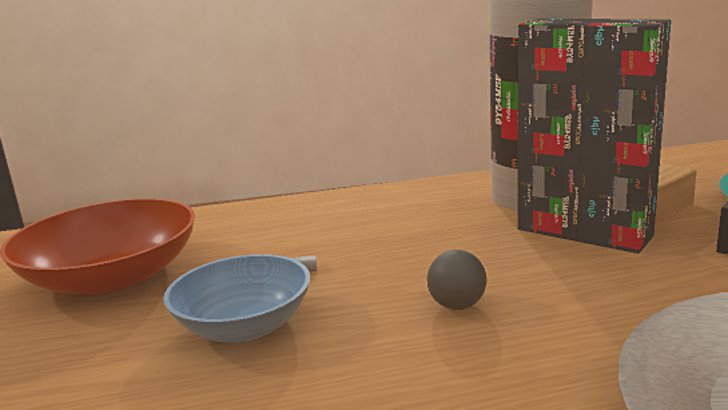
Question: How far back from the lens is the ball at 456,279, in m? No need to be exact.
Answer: 0.42 meters

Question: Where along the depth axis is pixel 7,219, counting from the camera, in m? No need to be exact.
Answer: 1.99 meters

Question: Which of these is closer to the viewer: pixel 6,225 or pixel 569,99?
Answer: pixel 569,99

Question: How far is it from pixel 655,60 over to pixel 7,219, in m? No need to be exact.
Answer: 1.97 meters

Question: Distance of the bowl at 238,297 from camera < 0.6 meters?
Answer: yes

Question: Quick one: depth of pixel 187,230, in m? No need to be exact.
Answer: 0.52 meters

